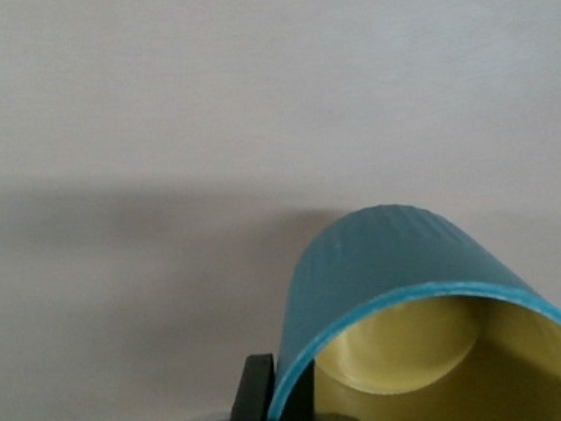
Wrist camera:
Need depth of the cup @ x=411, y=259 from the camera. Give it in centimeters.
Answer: Roughly 14.3 cm from the viewpoint.
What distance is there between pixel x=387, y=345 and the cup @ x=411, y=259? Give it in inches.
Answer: Approximately 3.1 in.
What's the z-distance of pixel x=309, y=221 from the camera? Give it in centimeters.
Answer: I'd say 28.7 cm.
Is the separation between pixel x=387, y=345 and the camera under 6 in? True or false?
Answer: false
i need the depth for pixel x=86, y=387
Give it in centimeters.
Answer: I'd estimate 30.6 cm.
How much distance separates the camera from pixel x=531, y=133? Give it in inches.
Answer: About 10.8 in.
